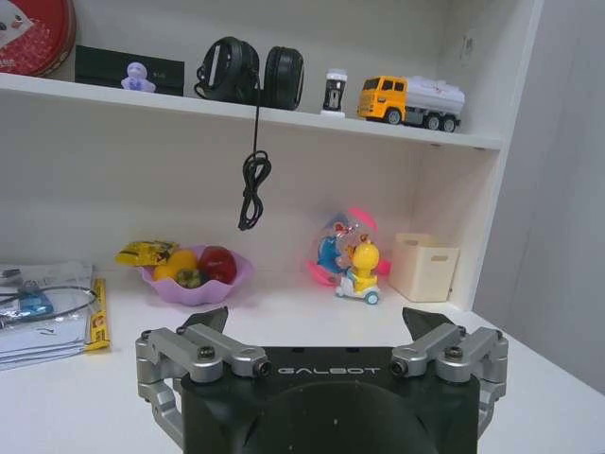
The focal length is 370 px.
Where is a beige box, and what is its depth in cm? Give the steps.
Position in the image: (423, 268)
Endpoints: (394, 262), (454, 275)
Size in pixels = sqrt((454 - 394)^2 + (275 - 262)^2) = 61 px
Actual size ≈ 12.5 cm
Distance = focal length * actual size / size in pixels = 370 * 12.5 / 61 = 75.8 cm
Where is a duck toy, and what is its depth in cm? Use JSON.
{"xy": [358, 270], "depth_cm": 73.5}
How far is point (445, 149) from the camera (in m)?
0.818
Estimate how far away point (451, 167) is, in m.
0.800
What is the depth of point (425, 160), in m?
0.883
